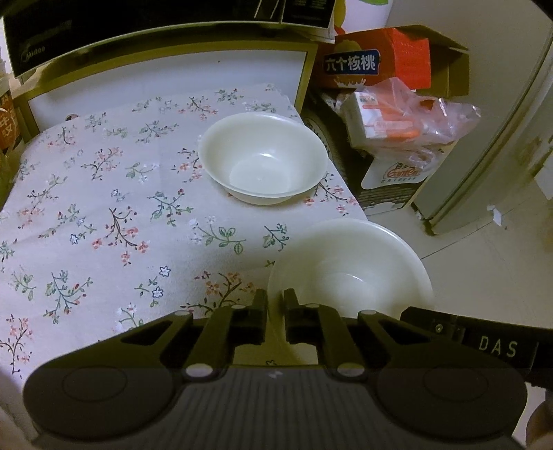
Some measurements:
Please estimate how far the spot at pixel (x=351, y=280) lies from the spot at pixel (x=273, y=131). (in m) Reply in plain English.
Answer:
The estimated distance from the spot at pixel (x=273, y=131) to the spot at pixel (x=351, y=280) is 0.167 meters.
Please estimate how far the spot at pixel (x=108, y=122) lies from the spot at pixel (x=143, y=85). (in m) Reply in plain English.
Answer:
The estimated distance from the spot at pixel (x=143, y=85) to the spot at pixel (x=108, y=122) is 0.080 meters.
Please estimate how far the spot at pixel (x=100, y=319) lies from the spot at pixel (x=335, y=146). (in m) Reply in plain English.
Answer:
The estimated distance from the spot at pixel (x=335, y=146) to the spot at pixel (x=100, y=319) is 0.564 meters.
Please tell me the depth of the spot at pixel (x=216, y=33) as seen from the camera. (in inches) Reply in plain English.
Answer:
In this image, the depth of the spot at pixel (x=216, y=33) is roughly 11.9 inches.
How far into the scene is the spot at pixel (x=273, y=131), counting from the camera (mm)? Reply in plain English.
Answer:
The camera sees the spot at pixel (x=273, y=131) at a depth of 253 millimeters.
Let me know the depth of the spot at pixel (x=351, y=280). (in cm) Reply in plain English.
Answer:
The spot at pixel (x=351, y=280) has a depth from the camera of 19.5 centimeters.
